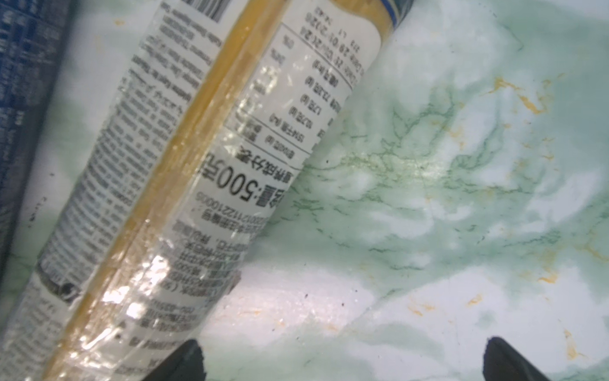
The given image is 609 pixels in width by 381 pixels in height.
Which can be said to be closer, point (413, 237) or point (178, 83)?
point (178, 83)

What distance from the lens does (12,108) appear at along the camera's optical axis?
114 mm

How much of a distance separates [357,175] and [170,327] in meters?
0.091

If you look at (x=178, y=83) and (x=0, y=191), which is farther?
(x=0, y=191)

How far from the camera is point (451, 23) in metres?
0.117

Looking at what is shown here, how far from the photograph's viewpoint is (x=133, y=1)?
0.124 metres

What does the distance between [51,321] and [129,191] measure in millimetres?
49

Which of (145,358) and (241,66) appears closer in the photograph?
(241,66)

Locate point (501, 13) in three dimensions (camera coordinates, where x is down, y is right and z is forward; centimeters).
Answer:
(-7.1, 8.5, 11.5)

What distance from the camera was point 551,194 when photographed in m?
0.124

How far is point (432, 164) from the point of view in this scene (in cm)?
12.6

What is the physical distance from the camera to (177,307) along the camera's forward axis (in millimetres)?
110

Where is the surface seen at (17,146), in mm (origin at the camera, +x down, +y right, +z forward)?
(-15, -104, 121)

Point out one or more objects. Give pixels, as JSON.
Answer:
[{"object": "clear bag", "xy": [182, 152]}]

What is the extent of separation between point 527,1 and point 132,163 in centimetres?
16.5

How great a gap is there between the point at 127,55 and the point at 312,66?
0.082 metres

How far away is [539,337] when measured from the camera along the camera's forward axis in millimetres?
135

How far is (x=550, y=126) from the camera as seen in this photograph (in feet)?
0.394
